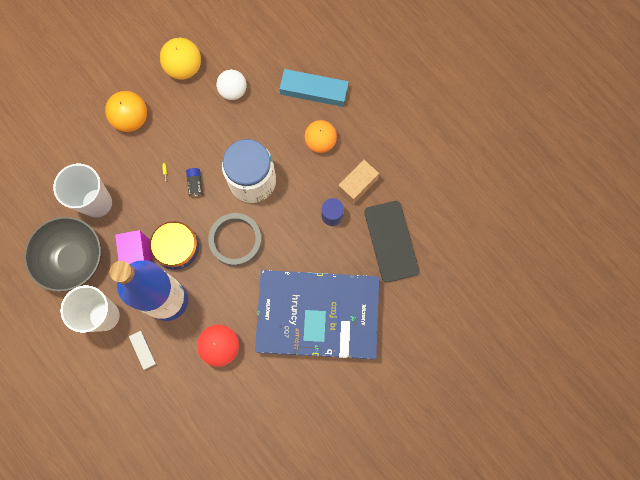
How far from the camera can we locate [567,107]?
132.6cm

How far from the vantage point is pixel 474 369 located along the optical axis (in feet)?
3.994

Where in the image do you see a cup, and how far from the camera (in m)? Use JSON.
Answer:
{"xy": [82, 190], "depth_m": 1.264}

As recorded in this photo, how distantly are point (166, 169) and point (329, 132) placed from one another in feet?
1.038

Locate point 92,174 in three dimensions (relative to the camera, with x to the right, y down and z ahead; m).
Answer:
(-0.403, -0.116, 1.212)

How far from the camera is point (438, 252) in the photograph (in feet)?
4.146

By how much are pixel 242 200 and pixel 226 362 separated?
30.1 cm

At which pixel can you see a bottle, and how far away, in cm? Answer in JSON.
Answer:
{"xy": [149, 289], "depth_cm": 102.9}

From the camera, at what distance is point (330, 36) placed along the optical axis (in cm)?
135.9

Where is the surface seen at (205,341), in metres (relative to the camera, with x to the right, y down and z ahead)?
(-0.195, 0.173, 1.165)

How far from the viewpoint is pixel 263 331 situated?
119.6 cm

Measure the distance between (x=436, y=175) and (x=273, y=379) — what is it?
1.591 ft

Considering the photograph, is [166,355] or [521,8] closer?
[166,355]

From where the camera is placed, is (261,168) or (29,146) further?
(29,146)

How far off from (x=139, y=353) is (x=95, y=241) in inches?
8.64

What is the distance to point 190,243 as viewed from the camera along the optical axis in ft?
4.040

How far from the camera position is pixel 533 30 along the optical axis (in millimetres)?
1362

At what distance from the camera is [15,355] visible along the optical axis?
1222 millimetres
